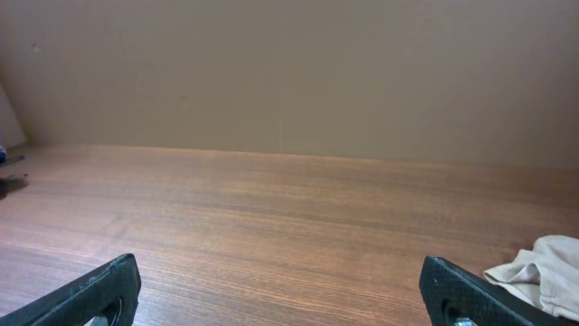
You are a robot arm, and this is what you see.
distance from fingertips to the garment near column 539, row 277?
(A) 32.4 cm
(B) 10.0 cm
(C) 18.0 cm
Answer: (A) 32.4 cm
